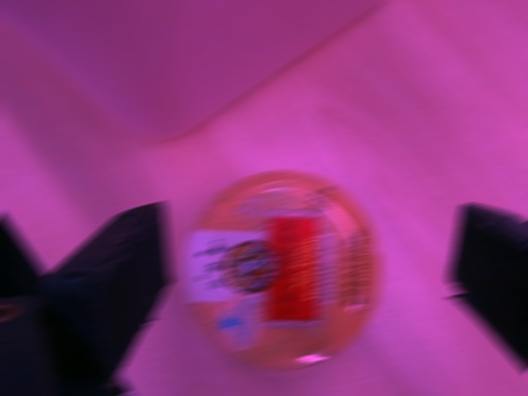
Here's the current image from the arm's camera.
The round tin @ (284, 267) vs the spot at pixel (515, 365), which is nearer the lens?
The round tin @ (284, 267)
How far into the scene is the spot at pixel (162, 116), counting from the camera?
13.9 cm
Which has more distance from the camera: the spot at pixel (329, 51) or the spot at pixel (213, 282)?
The spot at pixel (329, 51)
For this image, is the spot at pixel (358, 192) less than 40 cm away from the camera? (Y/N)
Y
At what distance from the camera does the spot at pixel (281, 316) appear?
12.3 cm
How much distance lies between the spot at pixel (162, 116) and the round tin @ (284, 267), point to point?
7.4 cm
